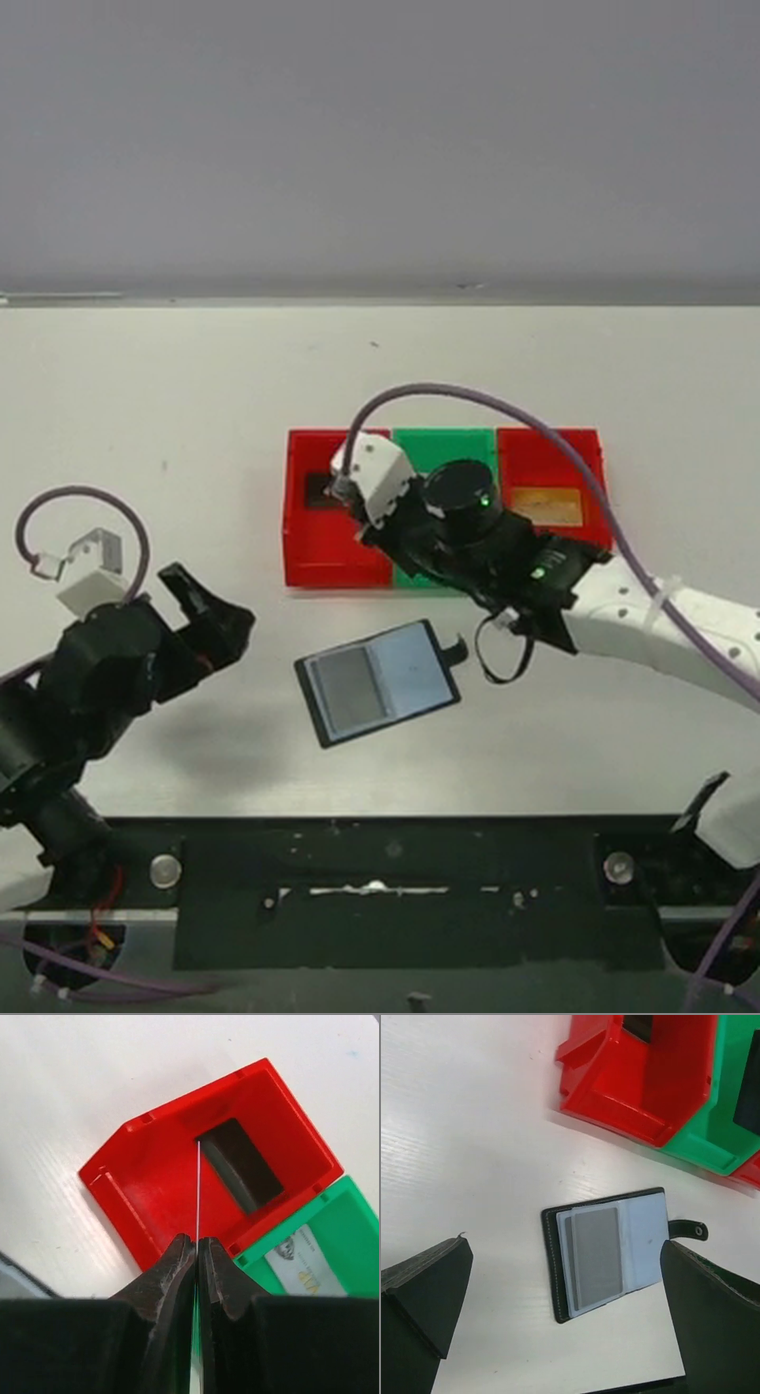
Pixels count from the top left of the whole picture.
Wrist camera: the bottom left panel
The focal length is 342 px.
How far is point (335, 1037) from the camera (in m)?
0.432
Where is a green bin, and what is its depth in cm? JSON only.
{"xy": [375, 1252], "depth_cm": 28.7}
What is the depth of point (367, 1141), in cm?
40.4
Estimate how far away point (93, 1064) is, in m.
0.328
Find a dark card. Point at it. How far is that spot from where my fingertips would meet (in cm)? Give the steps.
Where the fingertips would meet: pixel (195, 1244), depth ≈ 14.9 cm
Dark card: pixel (241, 1165), depth ≈ 33.8 cm
Forward = object depth − fingertip depth = 33.8 − 14.9 = 18.9 cm
Right of the fingertips ≈ 4.1 cm
Down from the fingertips ≈ -5.5 cm
Distance = √(forward² + right² + down²) = √(18.9² + 4.1² + (-5.5)²) = 20.1 cm
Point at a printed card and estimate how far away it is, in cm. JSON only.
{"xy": [296, 1260], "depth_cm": 32.5}
